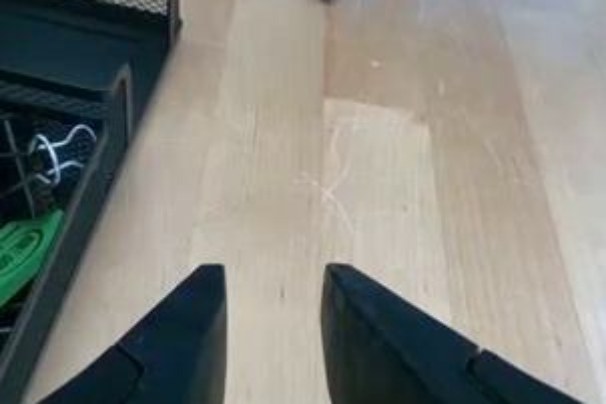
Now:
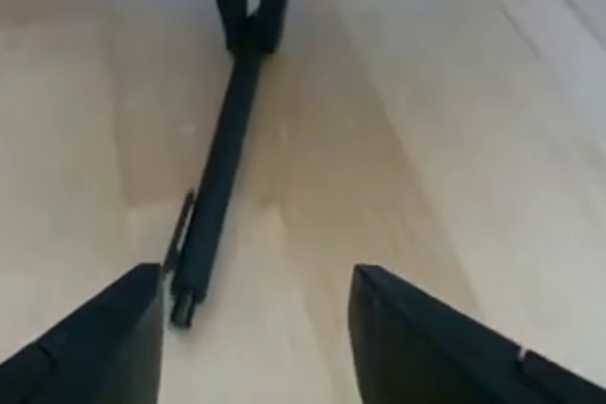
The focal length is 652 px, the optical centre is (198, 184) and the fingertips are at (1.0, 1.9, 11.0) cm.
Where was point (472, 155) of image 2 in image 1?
[577, 138]
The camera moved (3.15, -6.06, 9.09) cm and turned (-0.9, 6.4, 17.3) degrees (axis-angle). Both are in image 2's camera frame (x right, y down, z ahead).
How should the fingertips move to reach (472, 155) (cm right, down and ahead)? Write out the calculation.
Same point in image 1: (577, 138)
Lens distortion: small
Without the rotation = (577, 138) rotated by (0.9, -6.4, -17.3) degrees = (457, 36)
Parallax in y = 36 - 155 = -119 px
Pixels from centre = 36 - 184 = -148 px
Depth = (focal length · move down - pixels from centre · move ahead) / parallax = (652 · (-6.06) - (-148) · 9.09) / (-119) = (-3951.12 - (-1345.32)) / (-119) = -2605.8 / (-119) = 21.9 cm
Right of the camera = (x - centre x) · depth / focal length = (472 - 198) · 21.9 / 652 = 9.2 cm
Down from the camera = (y - centre y) · depth / focal length = (155 - 184) · 21.9 / 652 = -1.0 cm
From the fingertips = (right, down, depth) - fingertips = (9.2, -1.0, 21.9) - (1.0, 1.9, 11.0) = (8.2, -2.9, 10.9) cm
If I closed now, would that point be between the fingertips? no
